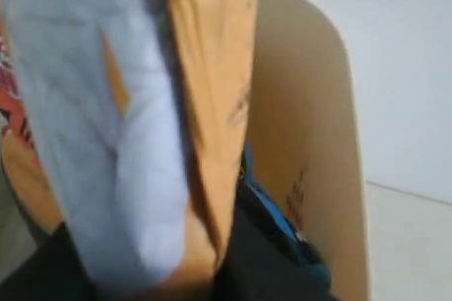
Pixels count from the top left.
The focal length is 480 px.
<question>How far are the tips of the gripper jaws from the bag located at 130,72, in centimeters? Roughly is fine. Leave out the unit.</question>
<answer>7</answer>
